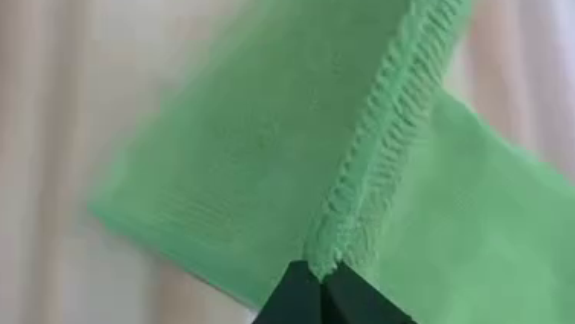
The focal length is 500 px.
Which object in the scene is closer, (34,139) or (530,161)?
(34,139)

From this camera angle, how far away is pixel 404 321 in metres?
0.074

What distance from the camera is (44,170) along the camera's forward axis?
0.181 meters

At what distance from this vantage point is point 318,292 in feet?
0.285

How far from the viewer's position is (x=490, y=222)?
0.255m

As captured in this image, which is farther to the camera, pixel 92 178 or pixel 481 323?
pixel 481 323

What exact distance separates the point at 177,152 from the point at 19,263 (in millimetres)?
73

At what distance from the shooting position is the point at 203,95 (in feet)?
0.705

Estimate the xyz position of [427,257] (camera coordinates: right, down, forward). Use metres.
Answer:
(0.066, 0.045, 0.234)

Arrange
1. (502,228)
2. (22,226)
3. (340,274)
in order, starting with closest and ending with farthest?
(340,274)
(22,226)
(502,228)

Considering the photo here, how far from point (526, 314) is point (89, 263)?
0.684ft

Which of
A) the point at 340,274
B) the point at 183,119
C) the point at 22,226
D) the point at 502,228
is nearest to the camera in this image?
the point at 340,274

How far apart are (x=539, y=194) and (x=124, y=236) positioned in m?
0.218

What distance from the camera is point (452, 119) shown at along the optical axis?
0.264 metres

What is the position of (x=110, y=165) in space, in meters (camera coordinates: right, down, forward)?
(-0.070, 0.002, 0.191)

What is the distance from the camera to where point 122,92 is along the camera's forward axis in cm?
20.2

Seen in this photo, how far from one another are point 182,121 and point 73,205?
0.183ft

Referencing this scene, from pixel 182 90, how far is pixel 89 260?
0.080m

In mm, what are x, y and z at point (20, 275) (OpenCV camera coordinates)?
(-94, 40, 166)

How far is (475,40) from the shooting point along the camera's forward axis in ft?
0.949

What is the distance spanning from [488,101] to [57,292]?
235mm

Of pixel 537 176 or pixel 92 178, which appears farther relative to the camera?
pixel 537 176

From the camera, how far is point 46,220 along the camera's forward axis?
17.6 cm
